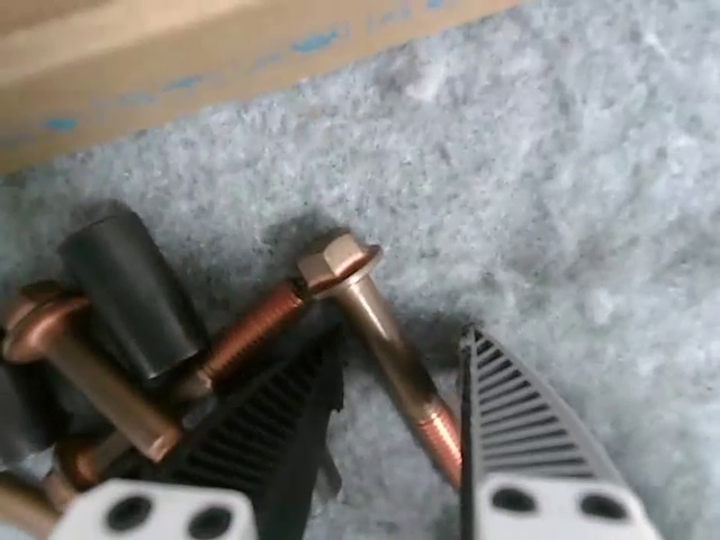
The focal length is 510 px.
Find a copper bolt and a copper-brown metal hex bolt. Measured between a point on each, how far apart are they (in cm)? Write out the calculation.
Copper bolt: at (26, 509), depth ≈ 12.3 cm
Copper-brown metal hex bolt: at (335, 267), depth ≈ 10.7 cm
Difference across the image ≈ 9.7 cm
Depth difference = 12.3 - 10.7 = 1.6 cm
Straight-line distance = √(difference across the image² + depth difference²) = √(9.7² + 1.6²) = 9.8 cm
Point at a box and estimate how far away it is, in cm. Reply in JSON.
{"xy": [96, 70], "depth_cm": 6.8}
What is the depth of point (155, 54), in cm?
6.8
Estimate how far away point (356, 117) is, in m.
0.112
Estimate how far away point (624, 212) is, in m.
0.114
